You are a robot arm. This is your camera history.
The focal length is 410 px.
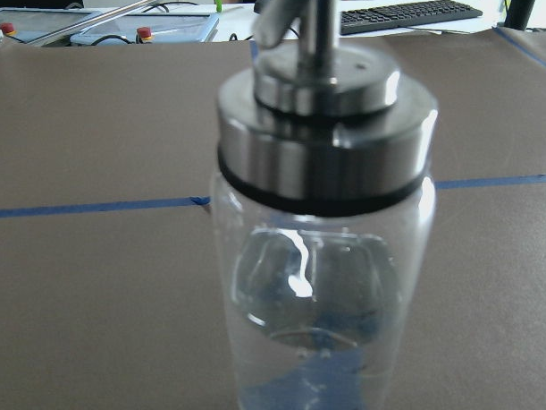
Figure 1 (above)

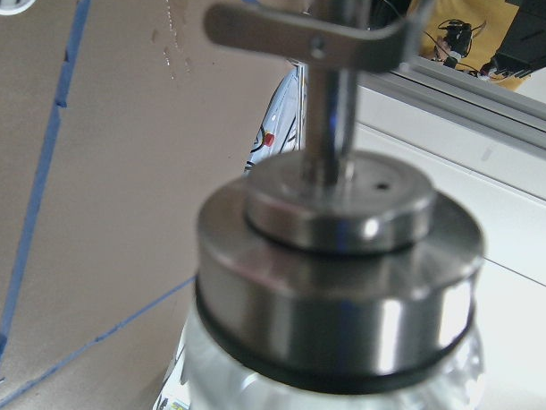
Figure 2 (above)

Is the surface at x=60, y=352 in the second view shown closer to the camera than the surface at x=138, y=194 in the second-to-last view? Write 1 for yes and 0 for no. 0
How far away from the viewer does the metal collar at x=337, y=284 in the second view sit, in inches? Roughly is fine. About 6 inches
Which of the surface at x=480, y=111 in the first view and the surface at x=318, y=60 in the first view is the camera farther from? The surface at x=480, y=111 in the first view
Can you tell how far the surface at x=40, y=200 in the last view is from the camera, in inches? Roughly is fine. About 11 inches
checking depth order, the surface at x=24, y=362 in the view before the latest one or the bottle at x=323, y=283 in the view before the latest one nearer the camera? The bottle at x=323, y=283 in the view before the latest one
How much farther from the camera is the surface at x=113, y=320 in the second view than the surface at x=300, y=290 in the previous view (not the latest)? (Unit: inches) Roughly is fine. 14 inches
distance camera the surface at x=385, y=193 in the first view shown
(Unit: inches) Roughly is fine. About 4 inches
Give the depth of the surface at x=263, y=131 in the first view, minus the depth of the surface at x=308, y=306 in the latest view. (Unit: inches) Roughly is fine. -3 inches
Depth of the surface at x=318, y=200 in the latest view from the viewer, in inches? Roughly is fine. About 7 inches
